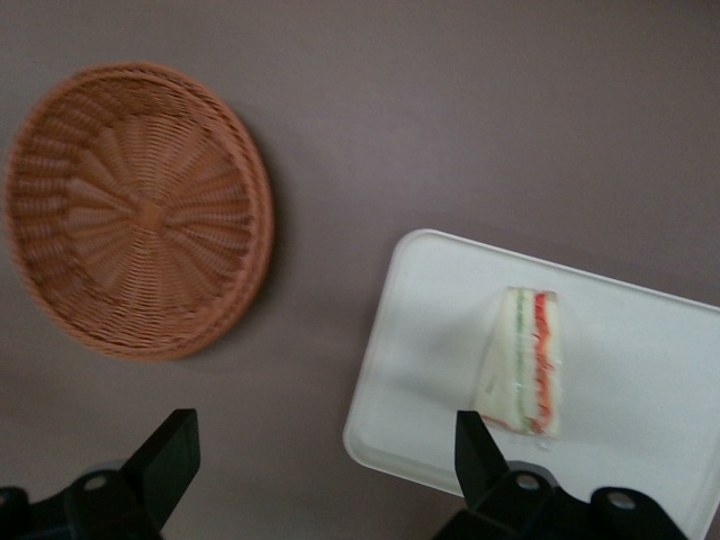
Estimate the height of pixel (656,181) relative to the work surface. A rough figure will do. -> roughly 0cm
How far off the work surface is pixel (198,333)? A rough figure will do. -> roughly 5cm
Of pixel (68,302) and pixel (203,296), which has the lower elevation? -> pixel (203,296)
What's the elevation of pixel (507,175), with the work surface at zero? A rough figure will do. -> roughly 0cm
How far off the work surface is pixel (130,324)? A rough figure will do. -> roughly 3cm
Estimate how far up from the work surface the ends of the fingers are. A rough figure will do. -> roughly 30cm
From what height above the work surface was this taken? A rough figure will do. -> roughly 45cm
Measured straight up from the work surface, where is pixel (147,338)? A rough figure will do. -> roughly 4cm
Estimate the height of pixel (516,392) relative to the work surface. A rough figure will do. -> roughly 8cm
